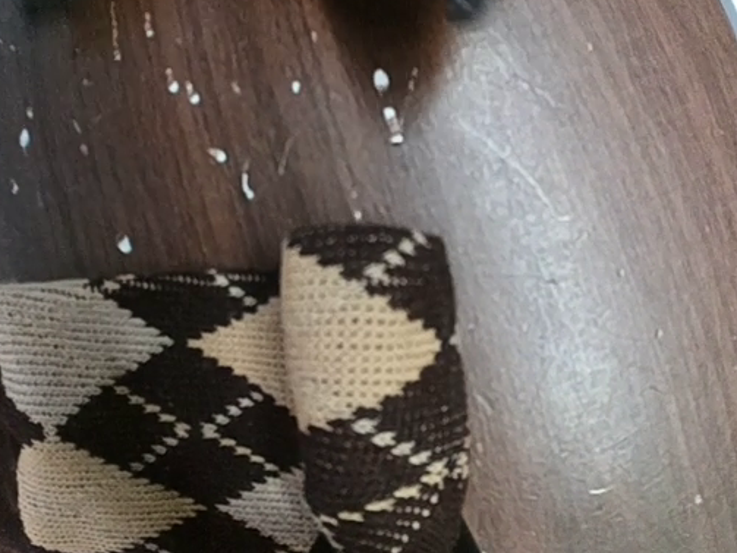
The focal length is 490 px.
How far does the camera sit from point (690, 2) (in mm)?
99

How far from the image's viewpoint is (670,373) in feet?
0.332

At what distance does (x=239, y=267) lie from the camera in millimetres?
99

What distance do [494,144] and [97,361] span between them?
0.096 meters

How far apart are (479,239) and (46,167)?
101 millimetres

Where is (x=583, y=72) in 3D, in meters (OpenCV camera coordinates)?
(0.049, -0.047, 0.100)

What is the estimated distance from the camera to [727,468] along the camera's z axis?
102 millimetres

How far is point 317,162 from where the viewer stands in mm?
99

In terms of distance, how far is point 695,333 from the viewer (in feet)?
0.332

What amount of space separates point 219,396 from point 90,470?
0.037 metres

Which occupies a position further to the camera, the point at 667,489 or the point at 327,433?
the point at 667,489

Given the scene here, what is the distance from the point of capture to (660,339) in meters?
0.101

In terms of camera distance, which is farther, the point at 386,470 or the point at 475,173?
the point at 475,173

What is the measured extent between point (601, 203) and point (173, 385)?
3.93 inches

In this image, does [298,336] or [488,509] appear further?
[488,509]

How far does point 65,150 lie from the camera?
0.098 metres

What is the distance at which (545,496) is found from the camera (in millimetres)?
101

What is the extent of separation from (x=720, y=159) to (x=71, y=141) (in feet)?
0.519

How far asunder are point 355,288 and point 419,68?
0.187 feet

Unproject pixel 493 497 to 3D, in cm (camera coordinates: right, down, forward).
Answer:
(2.8, 5.0, 10.1)

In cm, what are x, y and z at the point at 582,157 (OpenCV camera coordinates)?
(4.7, -2.6, 10.0)
